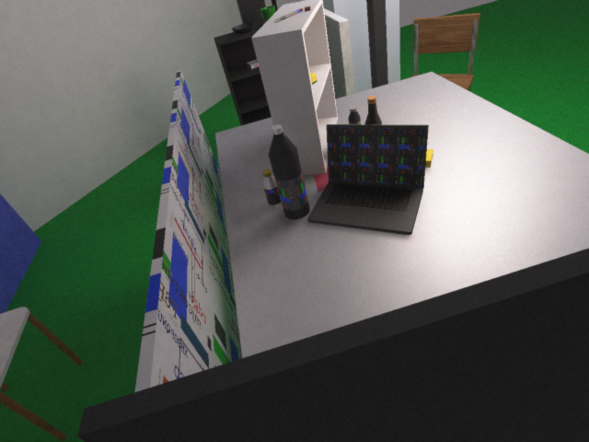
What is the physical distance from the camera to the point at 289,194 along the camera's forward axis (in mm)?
1135

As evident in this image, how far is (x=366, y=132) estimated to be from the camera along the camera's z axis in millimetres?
1177

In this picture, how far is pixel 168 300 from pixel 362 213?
687 mm

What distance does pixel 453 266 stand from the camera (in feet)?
3.04

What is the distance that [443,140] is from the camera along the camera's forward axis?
1.39 meters

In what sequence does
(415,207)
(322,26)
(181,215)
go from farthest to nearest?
(322,26)
(415,207)
(181,215)

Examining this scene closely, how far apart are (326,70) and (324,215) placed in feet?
2.21

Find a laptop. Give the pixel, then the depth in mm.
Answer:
[374, 177], 1230 mm

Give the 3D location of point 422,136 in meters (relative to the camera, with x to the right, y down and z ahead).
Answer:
(0.392, -0.257, 1.109)

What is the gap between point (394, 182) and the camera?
3.960 feet

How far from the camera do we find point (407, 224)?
1.06 meters

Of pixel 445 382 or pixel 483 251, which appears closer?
pixel 445 382

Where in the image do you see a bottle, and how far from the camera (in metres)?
[288,175], 1.089 metres

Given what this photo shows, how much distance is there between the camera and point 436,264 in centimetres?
94.3

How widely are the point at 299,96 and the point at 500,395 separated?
1.02 meters

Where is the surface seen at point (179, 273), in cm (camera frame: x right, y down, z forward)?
(-23.2, 10.6, 72.9)

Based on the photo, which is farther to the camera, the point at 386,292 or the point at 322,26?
the point at 322,26

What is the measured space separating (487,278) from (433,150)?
0.57m

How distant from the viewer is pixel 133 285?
2277 millimetres
